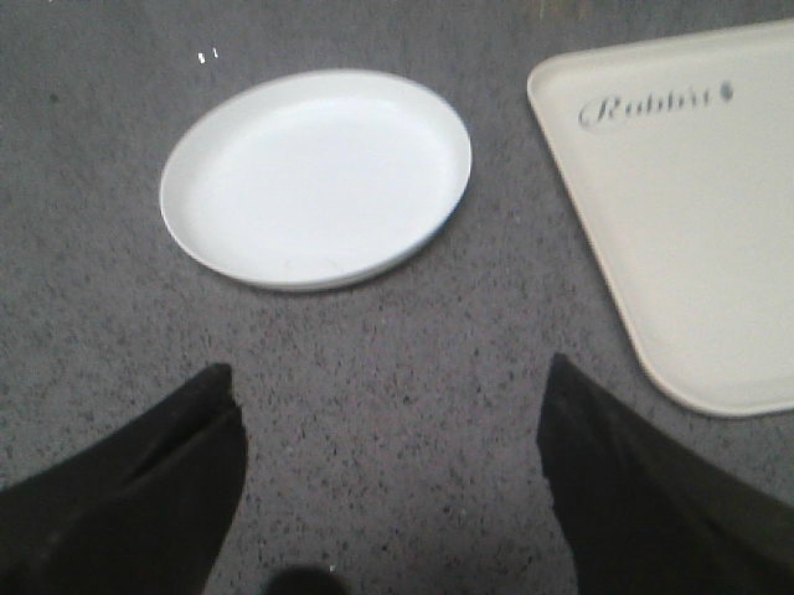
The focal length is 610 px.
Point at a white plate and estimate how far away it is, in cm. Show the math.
Location: (320, 176)
Endpoints: (162, 208), (471, 152)
Size in pixels = √((471 - 162)² + (208 - 152)²) = 314 px
Actual size ≈ 18.1 cm
Distance = focal length · actual size / size in pixels = 610 · 18.1 / 314 = 35.2 cm
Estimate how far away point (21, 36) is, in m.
0.54
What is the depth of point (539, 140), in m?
0.38
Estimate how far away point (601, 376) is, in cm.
27.7
